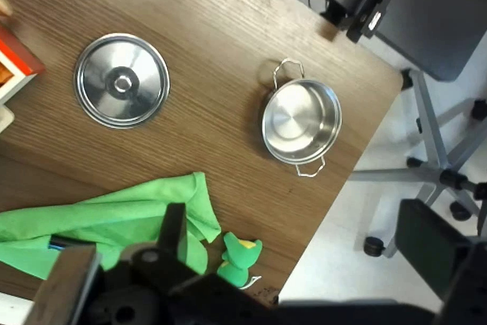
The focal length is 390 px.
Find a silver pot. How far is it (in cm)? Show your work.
Location: (301, 122)
Edge pixels: (264, 110), (340, 128)
Size in pixels = sqrt((340 - 264)^2 + (128 - 110)^2) = 78 px
Real size ≈ 10.0 cm
Distance from the camera = focal length * real size / size in pixels = 390 * 10.0 / 78 = 50.0 cm
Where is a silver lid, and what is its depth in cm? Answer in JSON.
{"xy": [122, 81], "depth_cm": 42.0}
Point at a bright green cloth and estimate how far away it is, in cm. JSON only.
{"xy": [111, 219], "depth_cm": 43.3}
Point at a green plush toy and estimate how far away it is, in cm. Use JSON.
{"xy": [243, 252], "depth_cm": 51.6}
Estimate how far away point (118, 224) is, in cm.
45.3
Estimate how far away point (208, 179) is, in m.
0.479
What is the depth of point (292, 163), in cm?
48.1
